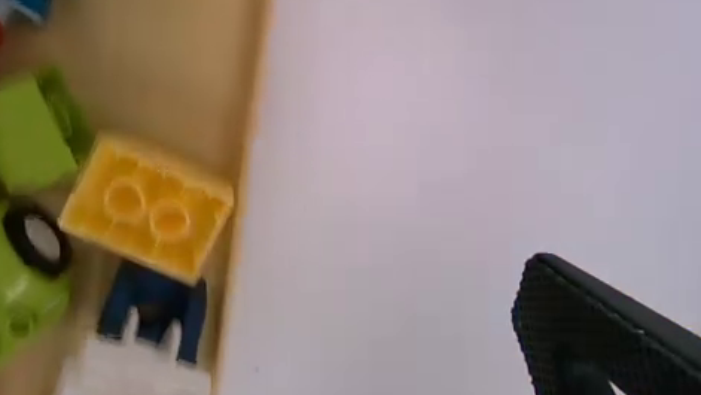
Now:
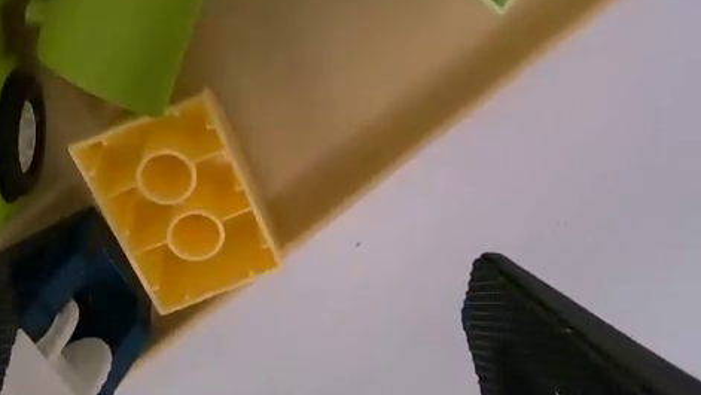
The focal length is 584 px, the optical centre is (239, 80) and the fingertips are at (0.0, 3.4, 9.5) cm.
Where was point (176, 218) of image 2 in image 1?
[151, 219]
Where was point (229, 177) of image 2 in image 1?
[158, 173]
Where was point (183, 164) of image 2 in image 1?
[127, 187]
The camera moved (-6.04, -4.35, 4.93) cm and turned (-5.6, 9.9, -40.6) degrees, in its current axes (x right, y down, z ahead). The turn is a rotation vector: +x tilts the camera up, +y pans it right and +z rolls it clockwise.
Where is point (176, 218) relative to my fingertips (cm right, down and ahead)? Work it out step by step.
In image 1: (151, 219)
Lens distortion: small
Without the rotation = (151, 219) rotated by (5.6, -9.9, 40.6) degrees = (0, 41)
Shift in y = 41 − 218 = -177 px
Pixels from centre = 41 − 80 = -39 px
Depth = (focal length × move down − pixels from centre × move ahead) ÷ shift = (584 × (-4.35) − (-39) × 4.93) ÷ (-177) = (-2540.4 − (-192.27)) ÷ (-177) = -2348.13 ÷ (-177) = 13.3 cm
Right of the camera = (x − centre x) × depth ÷ focal length = (176 − 239) × 13.3 ÷ 584 = -1.4 cm
Down from the camera = (y − centre y) × depth ÷ focal length = (218 − 80) × 13.3 ÷ 584 = 3.1 cm
Offset = (right, down, depth) − fingertips = (-1.4, 3.1, 13.3) − (0.0, 3.4, 9.5) = (-1.4, -0.3, 3.8) cm
Between the fingers? no
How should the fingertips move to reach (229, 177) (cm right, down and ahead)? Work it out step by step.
In image 1: (158, 173)
Lens distortion: small
Without the rotation = (158, 173) rotated by (5.6, -9.9, 40.6) degrees = (37, 9)
Shift in x = 37 − 229 = -192 px
Pixels from centre = 37 − 239 = -202 px
Depth = (focal length × move right − pixels from centre × move ahead) ÷ shift = (584 × (-6.04) − (-202) × 4.93) ÷ (-192) = (-3527.36 − (-995.86)) ÷ (-192) = -2531.5 ÷ (-192) = 13.2 cm
Right of the camera = (x − centre x) × depth ÷ focal length = (229 − 239) × 13.2 ÷ 584 = -0.2 cm
Down from the camera = (y − centre y) × depth ÷ focal length = (177 − 80) × 13.2 ÷ 584 = 2.2 cm
Offset = (right, down, depth) − fingertips = (-0.2, 2.2, 13.2) − (0.0, 3.4, 9.5) = (-0.2, -1.2, 3.7) cm
Between the fingers? no
